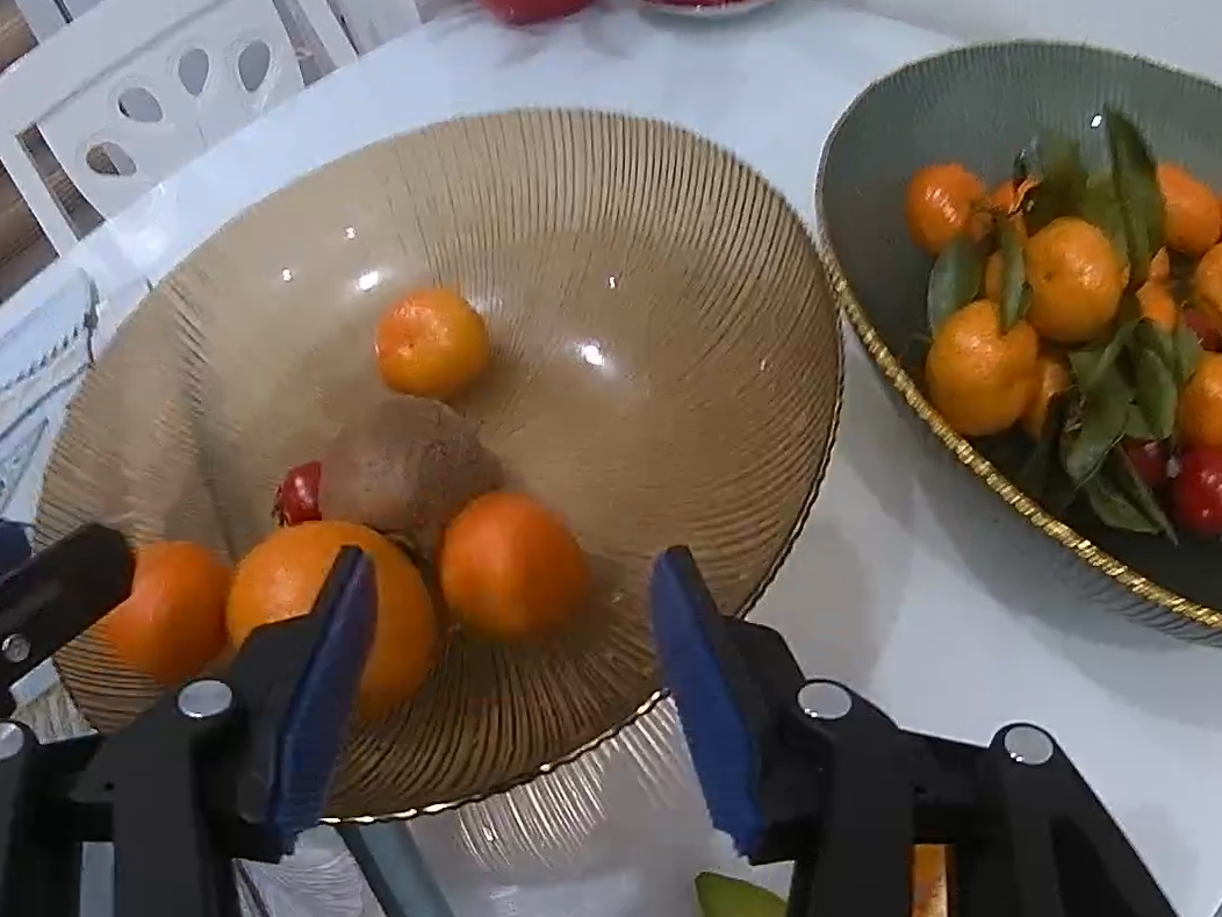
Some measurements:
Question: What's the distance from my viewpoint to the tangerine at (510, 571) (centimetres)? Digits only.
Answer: 18.3

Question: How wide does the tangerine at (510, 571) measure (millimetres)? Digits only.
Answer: 43

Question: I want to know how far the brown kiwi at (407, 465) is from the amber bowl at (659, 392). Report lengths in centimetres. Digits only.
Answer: 9.2

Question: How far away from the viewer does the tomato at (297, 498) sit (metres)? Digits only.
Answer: 0.239

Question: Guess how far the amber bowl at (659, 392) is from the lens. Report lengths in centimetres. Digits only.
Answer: 24.8

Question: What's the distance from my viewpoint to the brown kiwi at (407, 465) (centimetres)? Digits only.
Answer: 21.4

